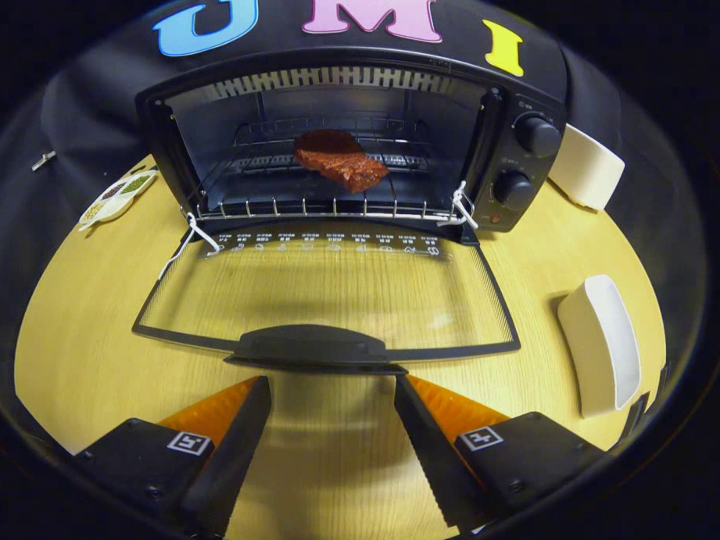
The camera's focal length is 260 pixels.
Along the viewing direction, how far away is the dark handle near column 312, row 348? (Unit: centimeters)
12.7
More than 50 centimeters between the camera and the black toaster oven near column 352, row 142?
Nope.
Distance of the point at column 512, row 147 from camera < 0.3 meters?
Yep.
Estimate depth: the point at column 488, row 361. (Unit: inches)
6.7
